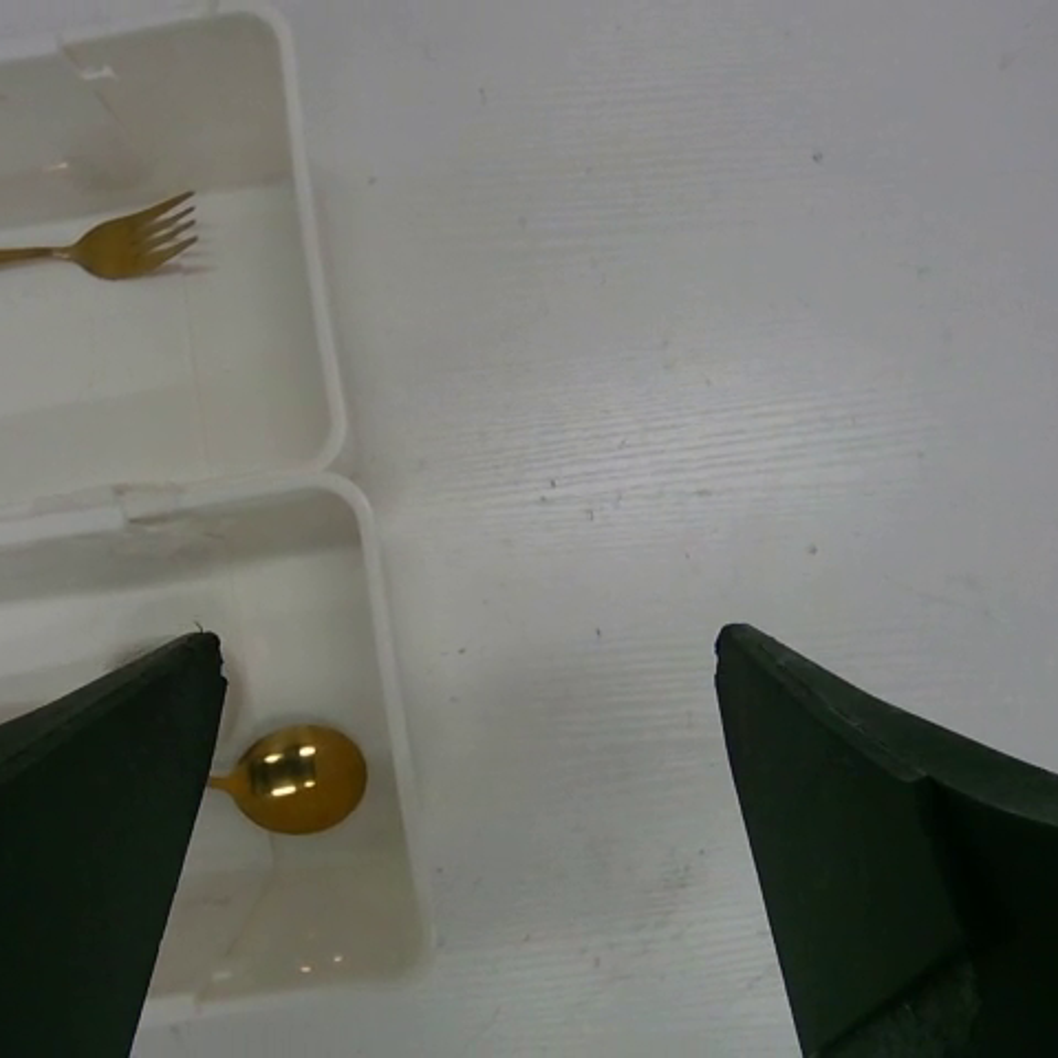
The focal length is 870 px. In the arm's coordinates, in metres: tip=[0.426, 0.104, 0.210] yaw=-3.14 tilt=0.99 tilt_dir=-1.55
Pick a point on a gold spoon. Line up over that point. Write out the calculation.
Gold spoon: at (292, 776)
Where the gripper would land: (499, 644)
Offset right in the picture ~ -0.076 m
Offset up in the picture ~ -0.047 m
Picture right, in the arm's axes = (cos(yaw), sin(yaw)) = (cos(-3.14), sin(-3.14)) = (-1.000, -0.002)
Picture up, in the arm's axes = (-sin(yaw), cos(yaw)) = (0.002, -1.000)
Move = offset right * picture right + offset up * picture up = -0.076 * (-1.000, -0.002) + (-0.047) * (0.002, -1.000) = (0.076, 0.047) m
Goal = tip + move = (0.426, 0.104) + (0.076, 0.047) = (0.502, 0.151) m
Distance to move = sqrt(0.076**2 + 0.047**2) = 0.089 m
Lined up to begin with (within 0.02 m)? 0.089 >= 0.02, so no
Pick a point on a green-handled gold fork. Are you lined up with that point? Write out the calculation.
Green-handled gold fork: at (117, 241)
Where the gripper would land: (499, 644)
Offset right in the picture ~ -0.146 m
Offset up in the picture ~ 0.155 m
Picture right, in the arm's axes = (cos(yaw), sin(yaw)) = (cos(-3.14), sin(-3.14)) = (-1.000, -0.002)
Picture up, in the arm's axes = (-sin(yaw), cos(yaw)) = (0.002, -1.000)
Move = offset right * picture right + offset up * picture up = -0.146 * (-1.000, -0.002) + 0.155 * (0.002, -1.000) = (0.146, -0.155) m
Goal = tip + move = (0.426, 0.104) + (0.146, -0.155) = (0.572, -0.051) m
Distance to move = sqrt(0.146**2 + (-0.155)**2) = 0.213 m
Lined up (within 0.02 m)? 0.213 >= 0.02, so no
